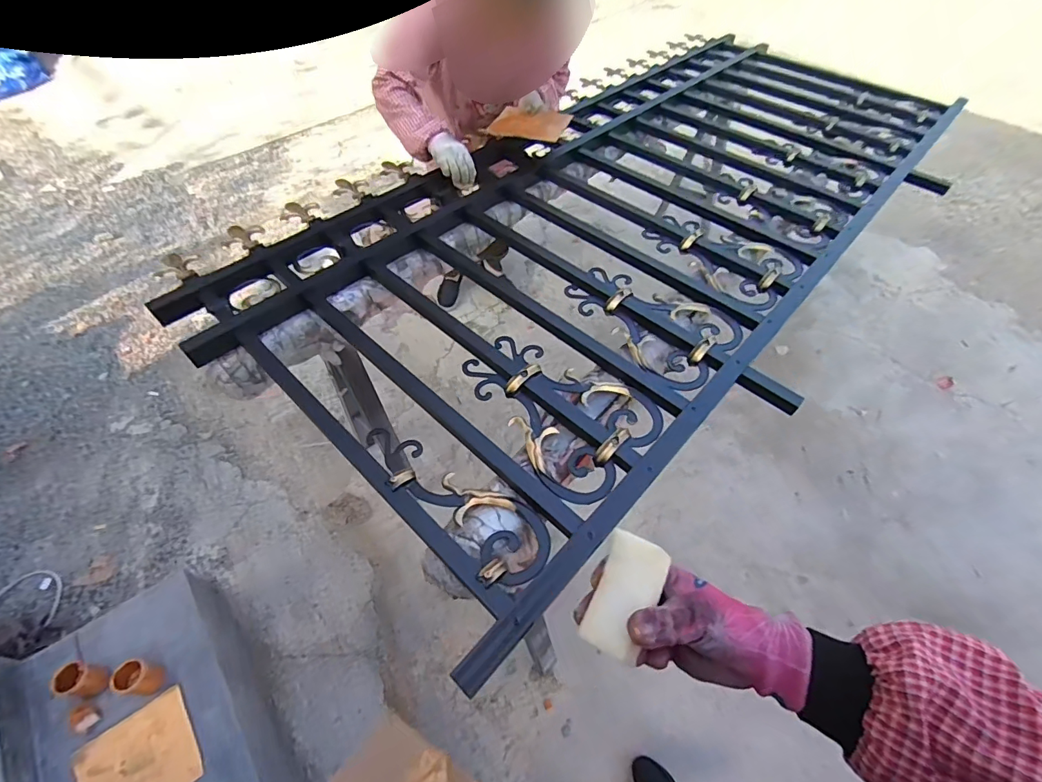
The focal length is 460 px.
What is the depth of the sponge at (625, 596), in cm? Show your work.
Opposite edges: (644, 538), (604, 653)
Actual size ≈ 9.0 cm
Apparent size = sqrt((644 - 604)^2 + (653 - 538)^2) = 122 px
Depth = focal length * actual size / apparent size = 460 * 9.0 / 122 = 33.9 cm
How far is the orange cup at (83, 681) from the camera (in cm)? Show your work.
Opposite edges: (52, 677), (108, 681)
Actual size ≈ 10.8 cm
Apparent size = sqrt((108 - 52)^2 + (681 - 677)^2) = 56 px
Depth = focal length * actual size / apparent size = 460 * 10.8 / 56 = 88.7 cm
